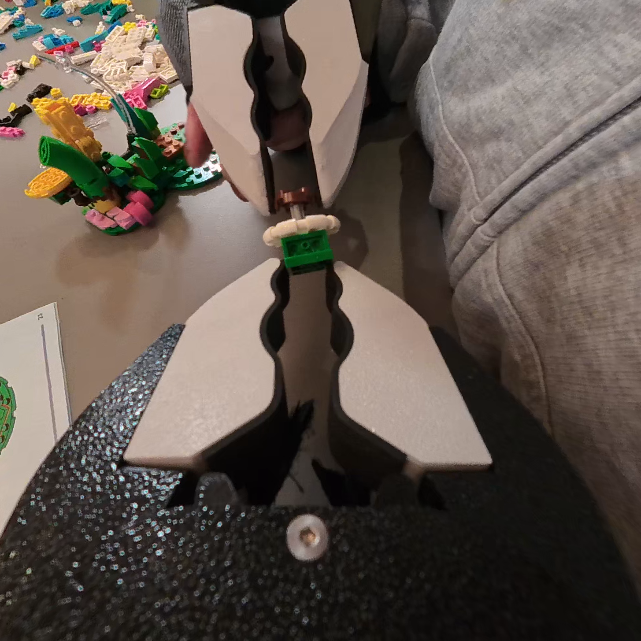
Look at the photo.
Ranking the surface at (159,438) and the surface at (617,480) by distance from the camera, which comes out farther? My answer is the surface at (617,480).
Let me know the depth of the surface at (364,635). I'd say 0.045 meters.
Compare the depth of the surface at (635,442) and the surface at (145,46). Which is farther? The surface at (145,46), I'd say.
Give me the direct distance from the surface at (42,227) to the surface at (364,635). It comes to 0.275 meters.
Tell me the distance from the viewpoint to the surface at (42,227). Approximately 0.219 meters.
